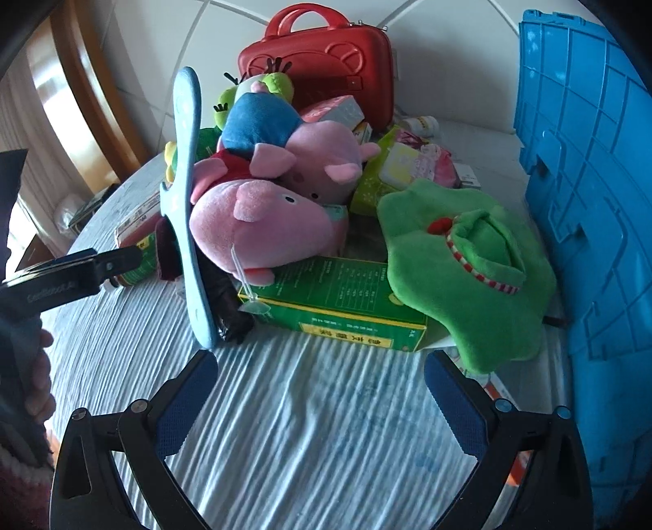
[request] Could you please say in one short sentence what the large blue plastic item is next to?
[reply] The large blue plastic item is next to the green plush hat.
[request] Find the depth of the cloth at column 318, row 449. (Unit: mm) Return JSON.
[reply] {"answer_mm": 168}
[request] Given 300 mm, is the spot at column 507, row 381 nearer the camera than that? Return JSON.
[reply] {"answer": true}
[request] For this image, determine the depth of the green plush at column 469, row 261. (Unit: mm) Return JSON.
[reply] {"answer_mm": 170}
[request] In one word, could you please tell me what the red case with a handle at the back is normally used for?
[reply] Carrying
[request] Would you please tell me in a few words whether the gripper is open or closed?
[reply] It is open.
